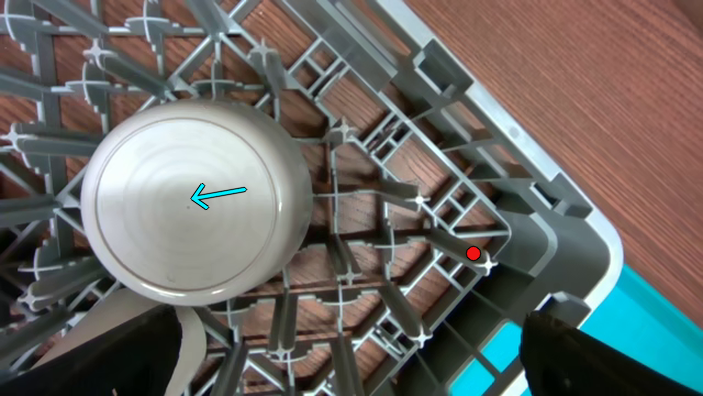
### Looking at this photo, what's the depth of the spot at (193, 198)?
0.165 m.

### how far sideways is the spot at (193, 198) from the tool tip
Left 0.073 m.

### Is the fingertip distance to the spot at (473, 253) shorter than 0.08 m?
No.

